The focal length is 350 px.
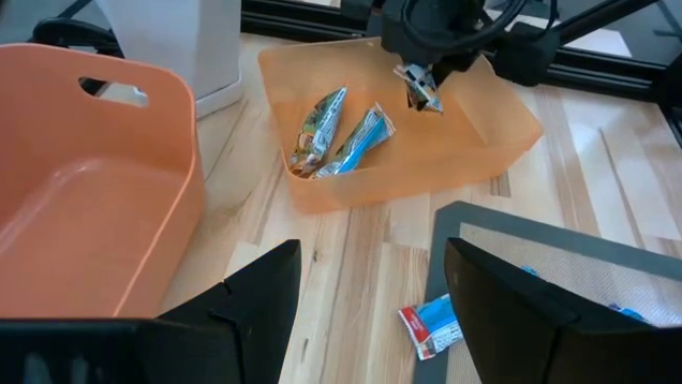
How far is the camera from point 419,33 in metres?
0.254

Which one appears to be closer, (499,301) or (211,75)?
(499,301)

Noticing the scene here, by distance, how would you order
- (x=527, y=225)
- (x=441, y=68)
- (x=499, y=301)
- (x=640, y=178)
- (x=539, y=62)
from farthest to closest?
(x=640, y=178) → (x=527, y=225) → (x=441, y=68) → (x=539, y=62) → (x=499, y=301)

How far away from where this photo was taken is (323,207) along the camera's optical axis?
0.334 meters

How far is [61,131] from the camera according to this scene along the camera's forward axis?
0.320 meters

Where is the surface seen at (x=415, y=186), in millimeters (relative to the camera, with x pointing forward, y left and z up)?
(350, -75, 6)

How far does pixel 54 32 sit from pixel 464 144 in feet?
1.649

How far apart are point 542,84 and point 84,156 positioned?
580 millimetres

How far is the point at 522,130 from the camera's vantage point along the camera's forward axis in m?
0.359

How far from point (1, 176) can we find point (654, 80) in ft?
2.531

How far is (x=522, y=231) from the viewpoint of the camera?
13.77 inches

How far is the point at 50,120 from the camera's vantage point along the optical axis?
311mm

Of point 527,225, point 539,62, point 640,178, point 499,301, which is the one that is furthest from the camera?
point 640,178

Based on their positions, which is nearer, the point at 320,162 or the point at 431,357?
the point at 431,357

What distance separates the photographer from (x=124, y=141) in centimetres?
33.1

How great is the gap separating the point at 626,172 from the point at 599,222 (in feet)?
0.323

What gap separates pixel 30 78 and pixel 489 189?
0.438 meters

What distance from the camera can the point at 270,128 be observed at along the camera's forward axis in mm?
407

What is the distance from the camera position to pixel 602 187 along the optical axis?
0.392 metres

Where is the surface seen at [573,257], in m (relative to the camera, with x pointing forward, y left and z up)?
(0.336, -0.228, -0.065)

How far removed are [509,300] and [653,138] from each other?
21.24 inches

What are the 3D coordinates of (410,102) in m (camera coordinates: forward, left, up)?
(0.364, -0.072, 0.094)
